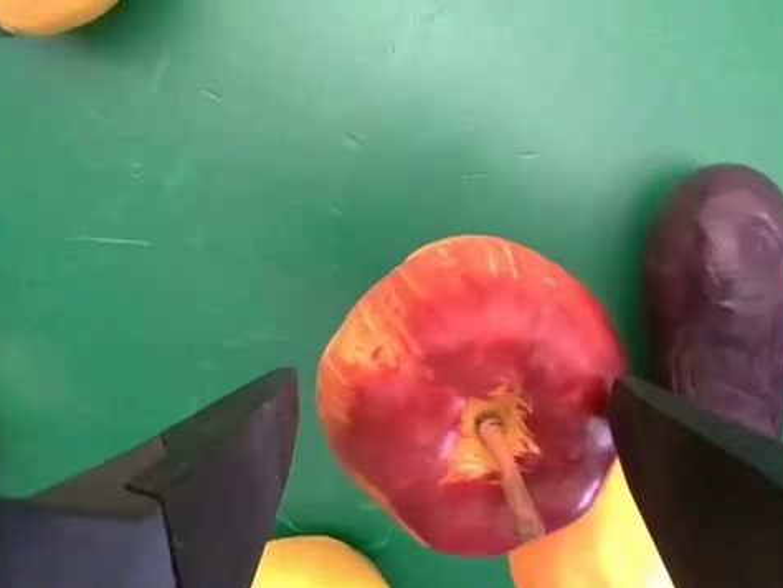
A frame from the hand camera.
Q: Is the gripper going to be short of the dark purple vegetable even after moving 90 mm in the direction it points? Write 1 for yes and 0 for no.
A: 0
Q: In the wrist cam, what up/down offset separates the end effector's pointing axis from the dark purple vegetable? I need it in millimeters. Count up as positive.
A: +7
Q: Need the left-right offset of the red apple wrt the fingertips. I need it in millimeters. Use signs: + is right.
A: +2
Q: L/R offset to the dark purple vegetable from the tips? I need it in millimeters. Count right as positive.
A: +75
